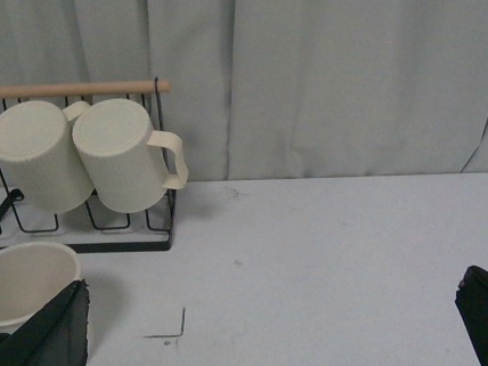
Operator: how far sideways is the cup at pixel [21, 277] from the tool tip
Use meters.
Robot: 0.184 meters to the left.
Operator: What's the approach-axis offset to the cup at pixel [21, 277] from the fingertips, in meters?
Robot: 0.228 meters.
